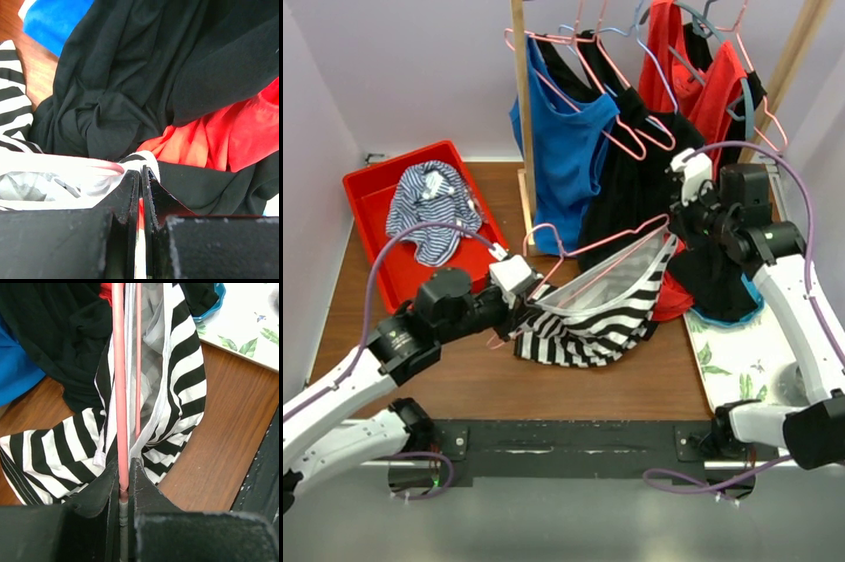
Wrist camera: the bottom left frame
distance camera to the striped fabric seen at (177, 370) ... 28.6 cm.
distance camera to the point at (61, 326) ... 36.3 cm.
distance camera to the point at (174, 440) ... 32.7 cm.
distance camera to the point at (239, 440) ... 38.8 cm.
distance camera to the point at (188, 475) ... 36.2 cm.
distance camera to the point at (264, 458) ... 37.6 cm.
